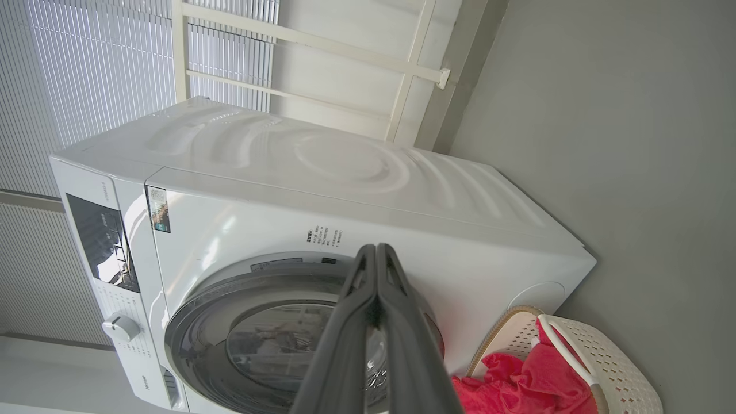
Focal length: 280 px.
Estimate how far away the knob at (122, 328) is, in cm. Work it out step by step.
Physical size ≈ 5.3 cm
Endpoints: (109, 316), (132, 338)
Size in the image = √((132 − 109)² + (338 − 316)²) = 32 px
Distance = focal length × physical size ÷ size in the image = 280 × 5.3 ÷ 32 = 46.4 cm
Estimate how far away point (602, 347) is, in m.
0.351
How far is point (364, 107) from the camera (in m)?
1.210
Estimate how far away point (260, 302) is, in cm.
41.8
